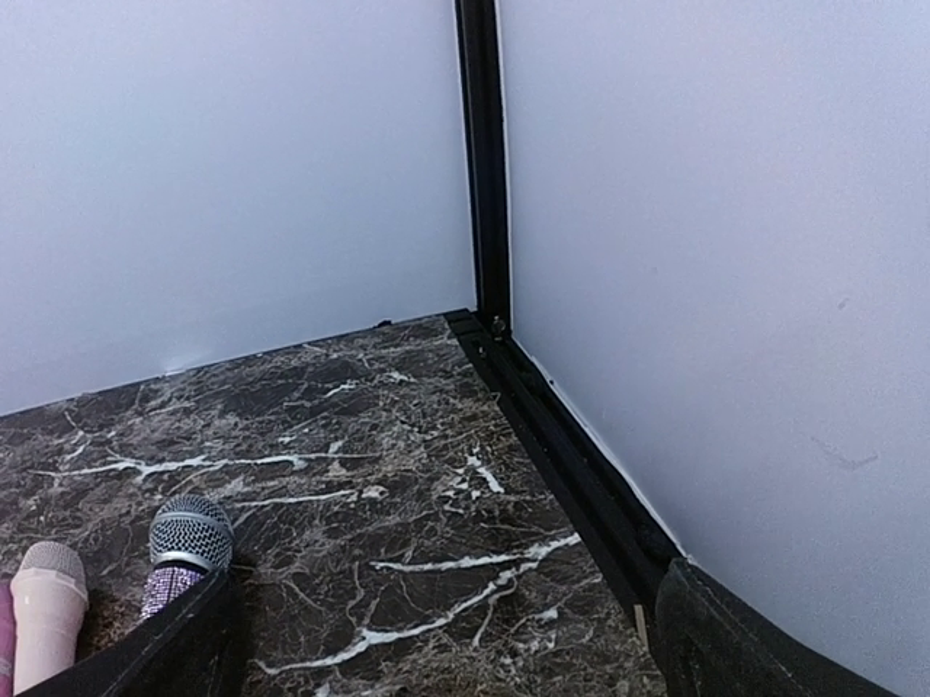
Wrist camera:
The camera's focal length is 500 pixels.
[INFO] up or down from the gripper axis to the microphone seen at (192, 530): down
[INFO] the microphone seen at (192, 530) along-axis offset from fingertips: 10.0 cm
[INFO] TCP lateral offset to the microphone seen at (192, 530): 13.7 cm to the left
